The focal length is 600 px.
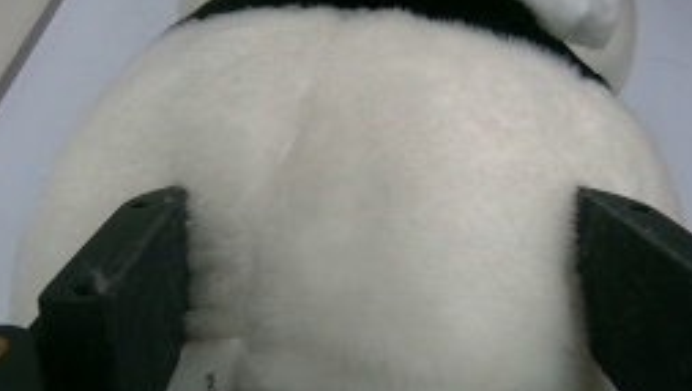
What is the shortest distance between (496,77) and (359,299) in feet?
0.144

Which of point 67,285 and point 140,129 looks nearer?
point 67,285

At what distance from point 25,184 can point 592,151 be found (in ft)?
0.687

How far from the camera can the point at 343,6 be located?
0.374 ft

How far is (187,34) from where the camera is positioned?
0.370 ft

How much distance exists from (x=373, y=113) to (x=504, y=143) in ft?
0.071

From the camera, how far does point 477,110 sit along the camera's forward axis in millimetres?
98

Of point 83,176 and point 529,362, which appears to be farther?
point 83,176

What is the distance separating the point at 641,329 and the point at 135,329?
6.4cm

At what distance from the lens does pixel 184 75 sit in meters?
0.105

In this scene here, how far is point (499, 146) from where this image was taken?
9.6 cm

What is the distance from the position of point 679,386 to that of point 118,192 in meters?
0.087

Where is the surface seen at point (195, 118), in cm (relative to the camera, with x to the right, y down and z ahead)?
(-2.6, -1.3, 10.0)

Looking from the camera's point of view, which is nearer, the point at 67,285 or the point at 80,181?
the point at 67,285

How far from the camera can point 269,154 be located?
9.8 cm

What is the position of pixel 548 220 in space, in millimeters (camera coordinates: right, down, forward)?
(31, 4, 93)

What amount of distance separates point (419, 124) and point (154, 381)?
0.055 metres

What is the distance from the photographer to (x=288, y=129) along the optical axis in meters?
0.099

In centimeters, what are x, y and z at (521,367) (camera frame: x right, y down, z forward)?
(2.5, 2.4, 8.5)

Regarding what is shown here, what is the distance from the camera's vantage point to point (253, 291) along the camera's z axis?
9.2cm

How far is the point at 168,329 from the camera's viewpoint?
0.277 ft
